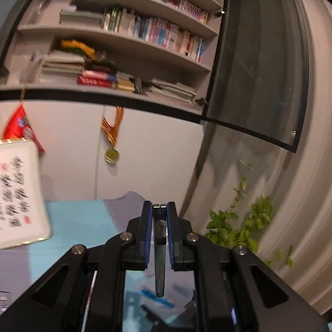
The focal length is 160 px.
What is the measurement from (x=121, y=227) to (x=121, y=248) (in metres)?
0.383

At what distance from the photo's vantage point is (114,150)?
0.619 meters

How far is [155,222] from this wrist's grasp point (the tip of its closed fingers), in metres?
0.016

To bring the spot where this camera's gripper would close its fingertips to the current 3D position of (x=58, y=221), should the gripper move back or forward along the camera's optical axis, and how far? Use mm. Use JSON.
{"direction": "forward", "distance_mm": 214}

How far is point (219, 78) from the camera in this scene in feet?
2.402

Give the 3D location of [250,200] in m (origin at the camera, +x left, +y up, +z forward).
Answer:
(-0.409, -0.167, 0.664)

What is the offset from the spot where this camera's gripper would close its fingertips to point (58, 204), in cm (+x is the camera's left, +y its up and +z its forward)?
(33.8, -8.7, 27.3)

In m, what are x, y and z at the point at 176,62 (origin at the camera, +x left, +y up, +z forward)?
(-0.061, 0.580, 0.745)

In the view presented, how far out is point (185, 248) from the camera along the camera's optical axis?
7.5cm

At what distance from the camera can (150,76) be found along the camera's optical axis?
0.833 meters

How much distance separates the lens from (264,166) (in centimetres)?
62.0

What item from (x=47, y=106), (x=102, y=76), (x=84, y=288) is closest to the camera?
(x=84, y=288)

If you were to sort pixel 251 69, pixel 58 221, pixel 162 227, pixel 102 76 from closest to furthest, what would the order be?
pixel 162 227 → pixel 58 221 → pixel 102 76 → pixel 251 69

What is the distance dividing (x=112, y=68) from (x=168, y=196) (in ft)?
2.543

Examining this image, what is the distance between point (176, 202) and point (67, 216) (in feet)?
2.236

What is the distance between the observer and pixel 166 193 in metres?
0.884

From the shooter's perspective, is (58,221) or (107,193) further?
(107,193)

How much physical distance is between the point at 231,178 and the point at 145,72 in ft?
2.560

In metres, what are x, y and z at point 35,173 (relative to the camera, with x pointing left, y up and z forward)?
(0.304, -0.016, 0.270)

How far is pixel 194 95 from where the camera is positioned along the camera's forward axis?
0.845 m

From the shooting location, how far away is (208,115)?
2.617 ft

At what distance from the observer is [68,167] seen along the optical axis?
558 millimetres

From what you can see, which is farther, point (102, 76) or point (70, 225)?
point (102, 76)

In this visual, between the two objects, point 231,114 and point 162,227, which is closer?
point 162,227

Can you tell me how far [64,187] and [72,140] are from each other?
0.213 metres

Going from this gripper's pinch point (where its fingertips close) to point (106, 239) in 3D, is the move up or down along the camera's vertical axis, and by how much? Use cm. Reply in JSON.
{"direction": "down", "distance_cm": 15.6}

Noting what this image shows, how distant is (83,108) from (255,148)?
30.19 inches
